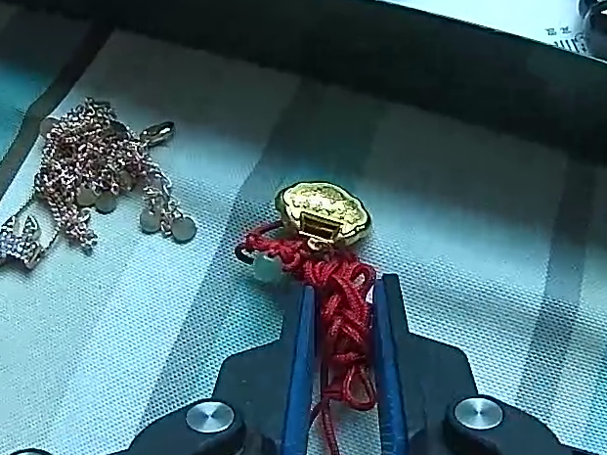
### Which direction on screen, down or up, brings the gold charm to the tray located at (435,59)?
up

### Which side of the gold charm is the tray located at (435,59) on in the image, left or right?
right

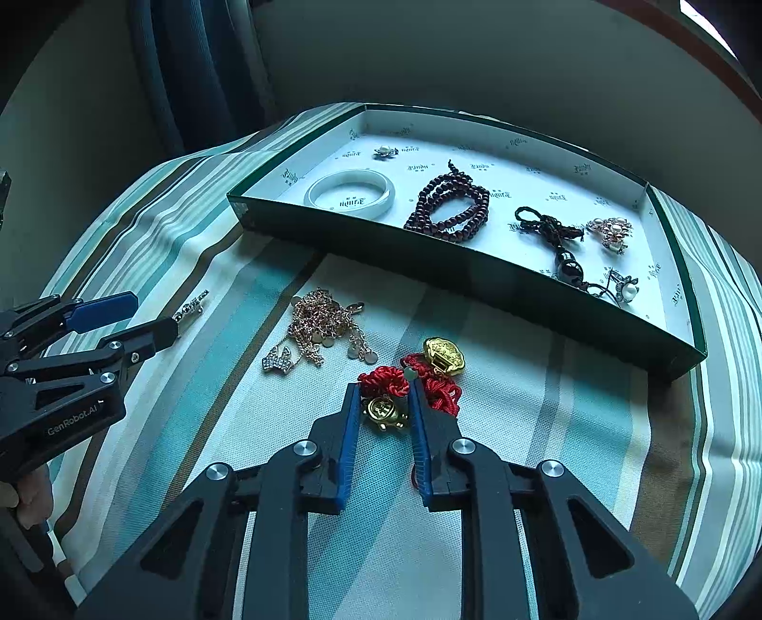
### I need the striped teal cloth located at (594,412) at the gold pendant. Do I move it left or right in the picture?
left

